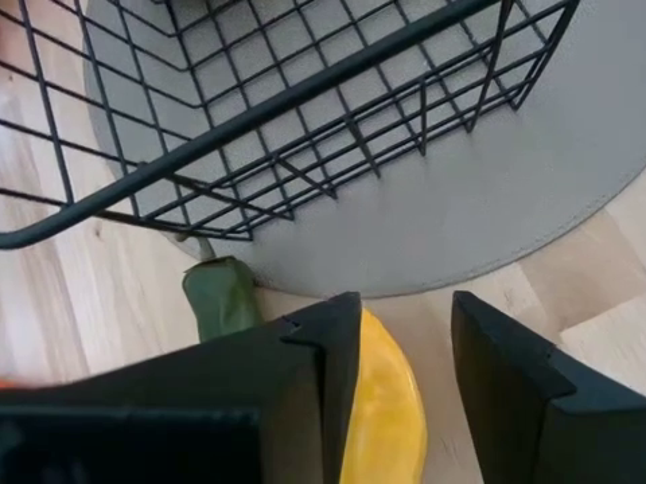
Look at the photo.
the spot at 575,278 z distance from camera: 7.6 in.
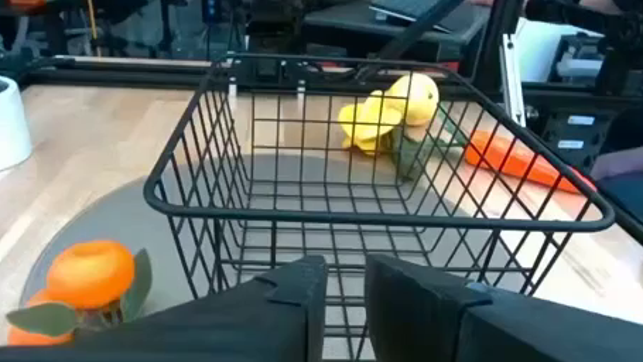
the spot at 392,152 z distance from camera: 21.7 in.
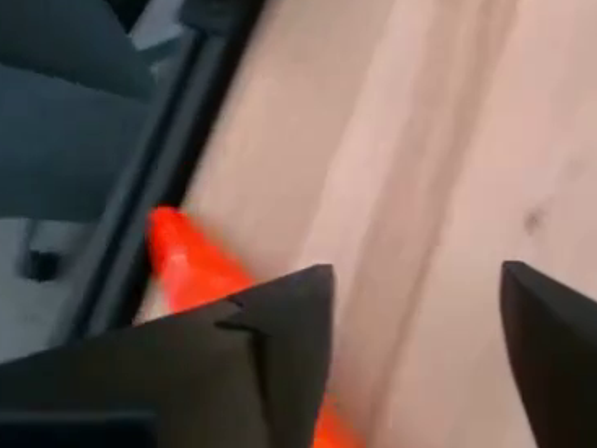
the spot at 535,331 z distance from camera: 3.3 in.
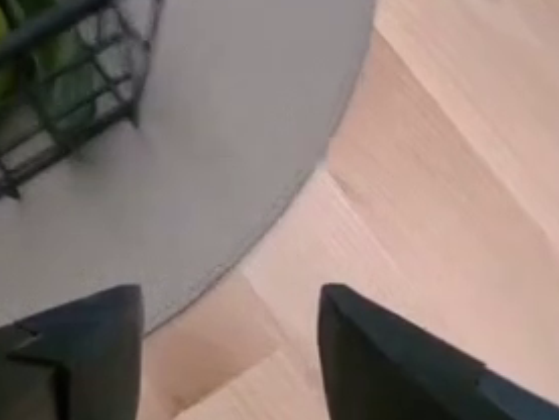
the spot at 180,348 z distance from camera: 9.1 in.
